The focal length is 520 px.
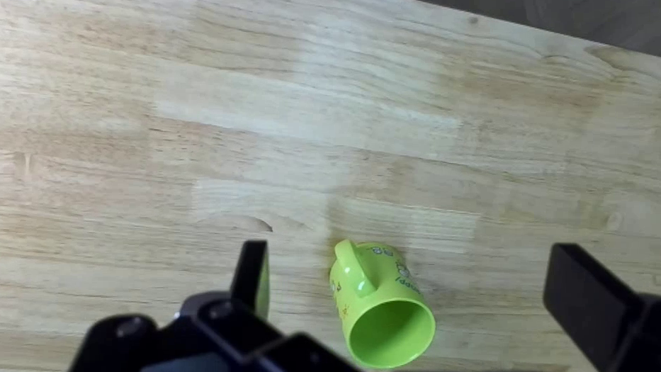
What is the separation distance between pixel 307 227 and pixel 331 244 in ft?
0.109

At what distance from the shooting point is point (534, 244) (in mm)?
590

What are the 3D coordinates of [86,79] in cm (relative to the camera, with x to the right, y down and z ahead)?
(-20.1, -8.7, 42.2)

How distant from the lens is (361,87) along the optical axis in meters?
0.469

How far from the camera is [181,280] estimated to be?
0.526 meters

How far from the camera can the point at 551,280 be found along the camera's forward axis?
0.160 m

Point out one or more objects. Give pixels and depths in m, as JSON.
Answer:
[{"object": "mug", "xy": [378, 280], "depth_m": 0.485}]

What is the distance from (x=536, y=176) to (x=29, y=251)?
1.665 feet

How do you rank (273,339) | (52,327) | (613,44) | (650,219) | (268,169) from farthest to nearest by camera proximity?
(613,44) > (650,219) > (52,327) > (268,169) > (273,339)

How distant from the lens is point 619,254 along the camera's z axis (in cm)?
61.9

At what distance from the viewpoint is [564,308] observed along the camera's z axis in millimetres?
151

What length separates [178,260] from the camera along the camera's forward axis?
514 mm

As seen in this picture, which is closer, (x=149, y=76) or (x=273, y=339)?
(x=273, y=339)

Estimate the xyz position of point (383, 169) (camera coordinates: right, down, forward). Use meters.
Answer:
(0.052, -0.016, 0.511)

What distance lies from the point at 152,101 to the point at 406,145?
23.6 centimetres

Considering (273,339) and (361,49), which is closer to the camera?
(273,339)

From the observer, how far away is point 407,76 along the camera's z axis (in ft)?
1.551

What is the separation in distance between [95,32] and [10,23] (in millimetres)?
61
